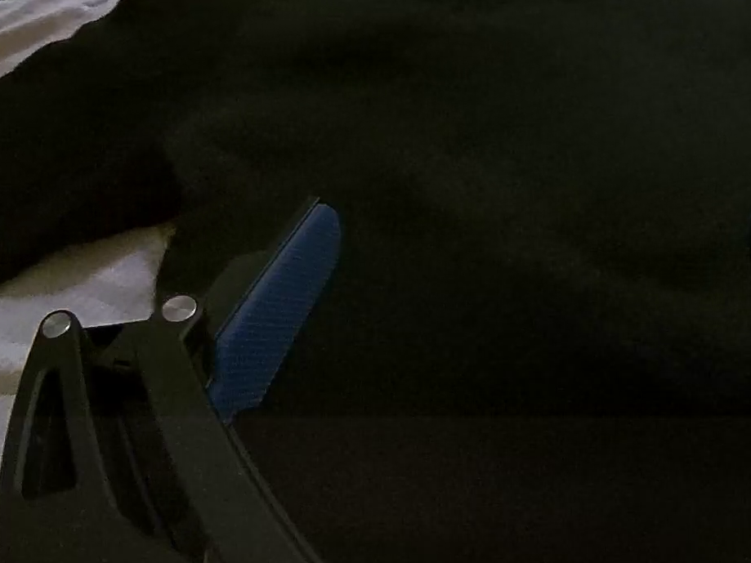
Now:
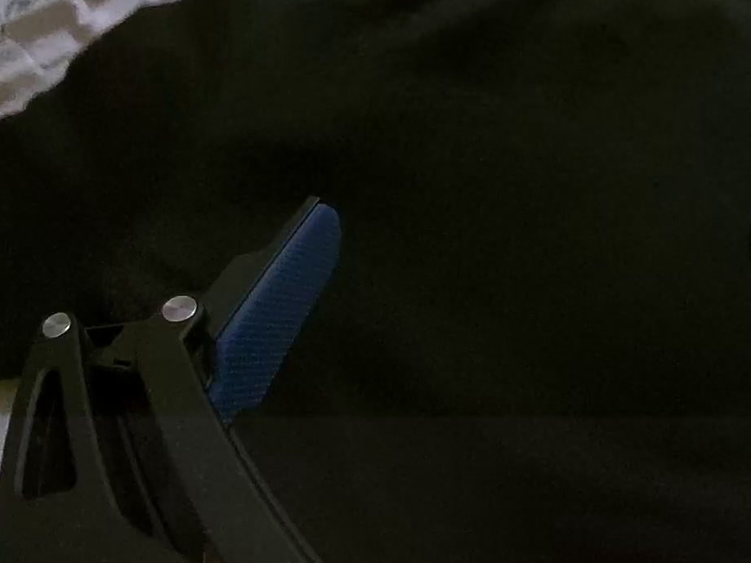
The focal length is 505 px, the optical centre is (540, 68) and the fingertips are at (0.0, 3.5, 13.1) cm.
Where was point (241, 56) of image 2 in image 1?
out of view
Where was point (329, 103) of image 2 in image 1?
[346, 22]
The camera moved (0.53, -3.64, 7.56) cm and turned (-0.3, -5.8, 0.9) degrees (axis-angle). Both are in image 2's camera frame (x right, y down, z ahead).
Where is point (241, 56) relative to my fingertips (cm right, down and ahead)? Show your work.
Same point in image 1: out of view, so can't triangulate
Estimated depth ≈ 17.7 cm
Right of the camera ≈ -12.0 cm
Down from the camera ≈ -0.4 cm
From the fingertips = (right, down, depth) − fingertips = (-12.0, -0.4, 17.7) − (0.0, 3.5, 13.1) = (-12.0, -3.9, 4.6) cm
Between the fingers? no
